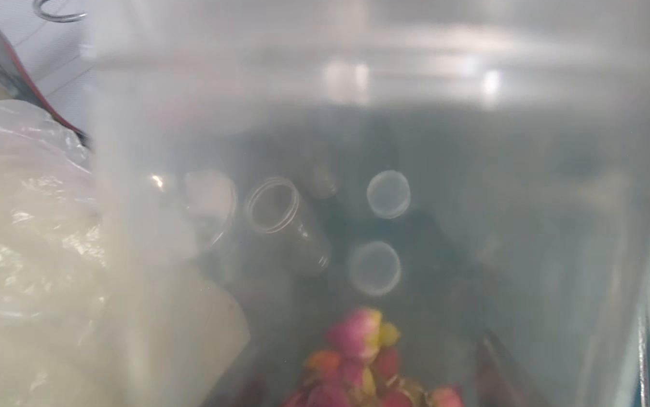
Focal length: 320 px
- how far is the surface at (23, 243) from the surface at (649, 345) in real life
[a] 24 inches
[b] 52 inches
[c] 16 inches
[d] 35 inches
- c
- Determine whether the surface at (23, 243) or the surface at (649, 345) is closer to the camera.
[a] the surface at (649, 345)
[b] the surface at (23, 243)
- b
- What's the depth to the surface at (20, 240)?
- 5 inches.
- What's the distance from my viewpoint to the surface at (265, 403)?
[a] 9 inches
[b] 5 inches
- b
